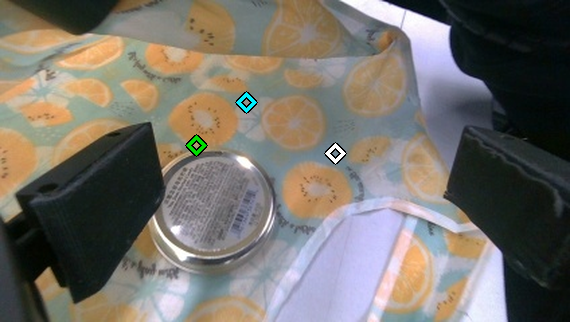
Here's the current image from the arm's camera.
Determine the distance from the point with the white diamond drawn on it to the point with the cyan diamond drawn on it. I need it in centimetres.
Roughly 7.8 centimetres

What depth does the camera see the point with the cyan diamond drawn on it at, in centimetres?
Roughly 22.5 centimetres

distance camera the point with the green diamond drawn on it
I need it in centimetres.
Roughly 19.9 centimetres

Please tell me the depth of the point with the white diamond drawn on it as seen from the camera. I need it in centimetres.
Roughly 21.3 centimetres

